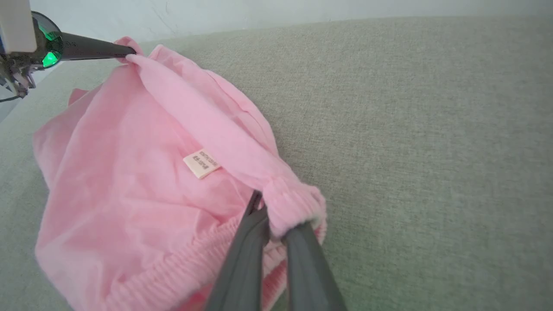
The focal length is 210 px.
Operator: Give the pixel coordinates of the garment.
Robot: <129, 181>
